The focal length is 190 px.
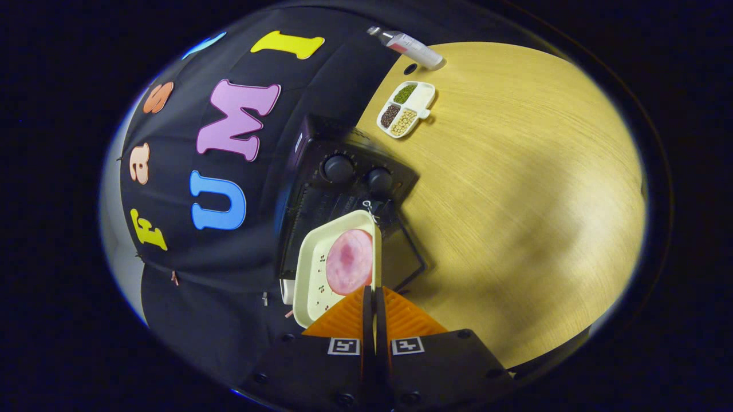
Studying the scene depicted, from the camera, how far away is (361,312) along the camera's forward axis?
10.2cm

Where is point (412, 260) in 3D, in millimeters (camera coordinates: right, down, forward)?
(65, 87, 288)

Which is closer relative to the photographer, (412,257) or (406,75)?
(412,257)

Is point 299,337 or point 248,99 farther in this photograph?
point 248,99

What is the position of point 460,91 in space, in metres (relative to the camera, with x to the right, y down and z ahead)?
(0.157, -0.248, 0.236)

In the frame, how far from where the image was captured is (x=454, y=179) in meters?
0.249

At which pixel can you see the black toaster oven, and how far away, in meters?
[349, 177], 0.240 meters

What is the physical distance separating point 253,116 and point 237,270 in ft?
2.801

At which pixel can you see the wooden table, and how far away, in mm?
(515, 189), 168 mm

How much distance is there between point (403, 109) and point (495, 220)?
32.3 cm

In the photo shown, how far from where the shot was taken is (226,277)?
2.475 feet

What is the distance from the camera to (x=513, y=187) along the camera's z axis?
0.170m

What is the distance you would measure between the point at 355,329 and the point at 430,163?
11.34 inches

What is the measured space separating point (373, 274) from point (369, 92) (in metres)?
0.782

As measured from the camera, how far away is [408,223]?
0.320 m

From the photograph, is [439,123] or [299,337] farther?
[439,123]

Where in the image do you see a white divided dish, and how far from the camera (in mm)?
[405,109], 342 mm

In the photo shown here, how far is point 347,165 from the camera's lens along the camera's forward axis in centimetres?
22.5

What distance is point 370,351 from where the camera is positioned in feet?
0.210

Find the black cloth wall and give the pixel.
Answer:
[189, 240]

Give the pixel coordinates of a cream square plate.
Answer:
(318, 268)

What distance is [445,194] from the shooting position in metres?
0.261
